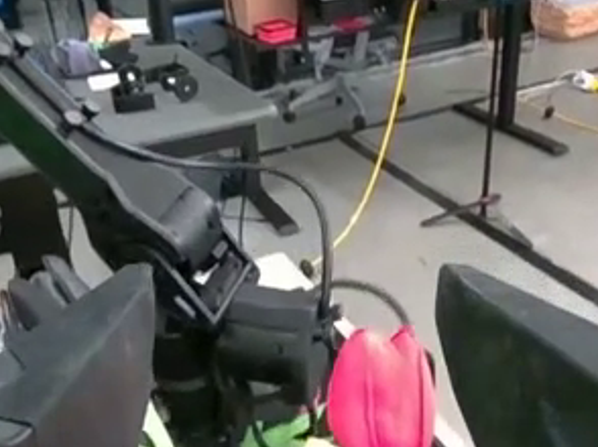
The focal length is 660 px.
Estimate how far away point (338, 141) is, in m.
3.331
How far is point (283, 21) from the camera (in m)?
2.337
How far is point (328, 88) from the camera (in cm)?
346.5
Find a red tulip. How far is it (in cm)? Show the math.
Location: (383, 382)
Opposite edges: (328, 397), (434, 397)
Size in pixels = 434 - 328 = 106 px
Physical size ≈ 3.4 cm
Distance = focal length * physical size / size in pixels = 660 * 3.4 / 106 = 21.2 cm
